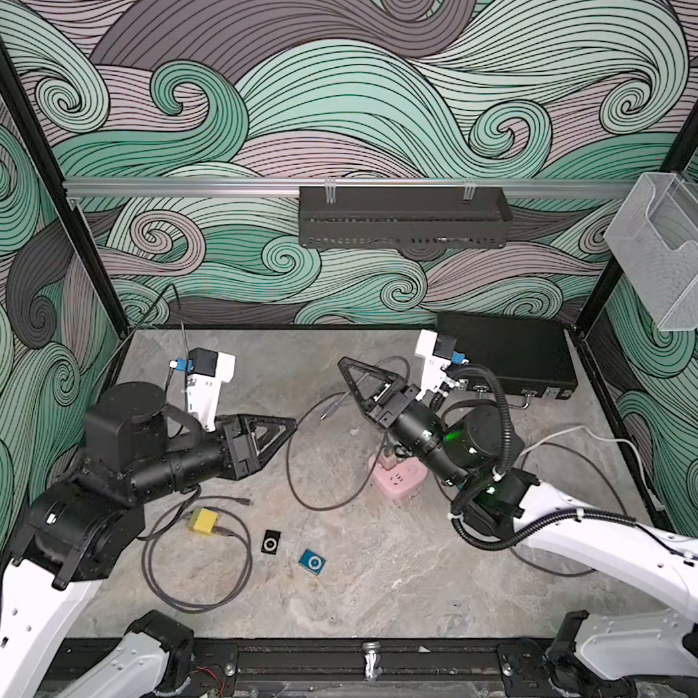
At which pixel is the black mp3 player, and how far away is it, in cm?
(270, 543), 87.3 cm
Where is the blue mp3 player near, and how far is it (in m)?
(312, 561), 0.852 m
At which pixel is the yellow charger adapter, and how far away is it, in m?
(200, 518), 0.894 m
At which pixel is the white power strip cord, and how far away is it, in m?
(565, 431), 0.968 m
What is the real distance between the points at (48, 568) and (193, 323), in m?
0.93
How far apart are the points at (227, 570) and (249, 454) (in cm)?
43.6
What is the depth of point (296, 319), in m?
1.26
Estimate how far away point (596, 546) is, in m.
0.48
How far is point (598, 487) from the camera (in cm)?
95.9
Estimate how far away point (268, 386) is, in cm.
112.4
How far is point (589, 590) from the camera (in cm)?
82.9
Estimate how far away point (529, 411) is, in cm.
107.0
